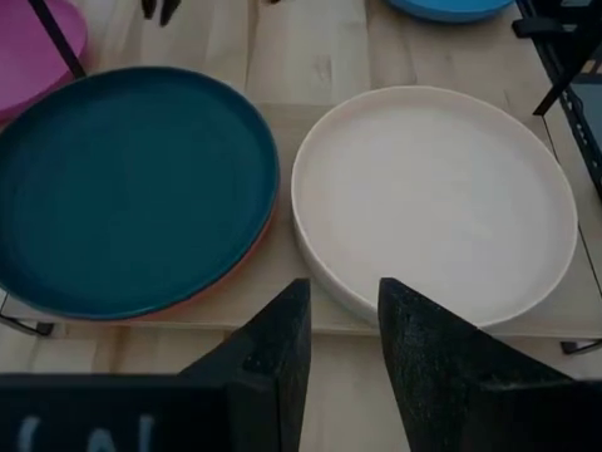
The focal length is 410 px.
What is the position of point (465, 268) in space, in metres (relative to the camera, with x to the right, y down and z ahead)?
(0.112, 0.028, 0.270)

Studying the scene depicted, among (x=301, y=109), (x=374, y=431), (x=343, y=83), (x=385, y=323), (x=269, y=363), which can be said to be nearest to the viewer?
(x=269, y=363)

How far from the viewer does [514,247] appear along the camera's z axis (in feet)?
0.919

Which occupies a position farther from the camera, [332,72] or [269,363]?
[332,72]

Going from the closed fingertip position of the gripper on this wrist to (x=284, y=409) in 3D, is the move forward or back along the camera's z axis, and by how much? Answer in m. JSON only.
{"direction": "back", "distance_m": 0.047}

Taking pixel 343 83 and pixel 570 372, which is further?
pixel 343 83

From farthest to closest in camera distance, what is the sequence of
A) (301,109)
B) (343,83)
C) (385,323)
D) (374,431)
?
(343,83), (301,109), (374,431), (385,323)

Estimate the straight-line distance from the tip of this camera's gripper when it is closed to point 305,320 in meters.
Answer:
0.028

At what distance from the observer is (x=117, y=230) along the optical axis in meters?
0.282

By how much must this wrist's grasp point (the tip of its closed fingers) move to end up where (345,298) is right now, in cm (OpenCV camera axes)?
(1.3, 2.3, 13.4)

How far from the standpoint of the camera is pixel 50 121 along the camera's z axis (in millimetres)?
302

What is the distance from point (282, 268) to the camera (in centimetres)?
28.4

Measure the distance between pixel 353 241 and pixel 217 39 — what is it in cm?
31.2

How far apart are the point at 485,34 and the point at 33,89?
50.2cm

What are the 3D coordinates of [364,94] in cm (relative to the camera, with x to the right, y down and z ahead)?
(4.8, -10.0, 30.8)

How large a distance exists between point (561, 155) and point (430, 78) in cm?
15.3

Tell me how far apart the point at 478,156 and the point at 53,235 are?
12.35 inches

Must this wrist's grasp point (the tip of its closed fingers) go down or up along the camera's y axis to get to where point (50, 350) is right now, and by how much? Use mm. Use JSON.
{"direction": "down", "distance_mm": 69}

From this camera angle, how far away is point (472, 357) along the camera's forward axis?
0.064 meters

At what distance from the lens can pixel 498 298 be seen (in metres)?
0.253

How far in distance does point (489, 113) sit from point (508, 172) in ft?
0.155

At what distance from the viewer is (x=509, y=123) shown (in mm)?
297

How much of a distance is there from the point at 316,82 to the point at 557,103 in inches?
10.09

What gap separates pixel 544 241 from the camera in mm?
265

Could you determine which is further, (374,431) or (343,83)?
(343,83)

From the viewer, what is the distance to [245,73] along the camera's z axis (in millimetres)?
432

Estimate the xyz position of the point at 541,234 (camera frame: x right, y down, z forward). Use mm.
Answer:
(164, 6, 270)
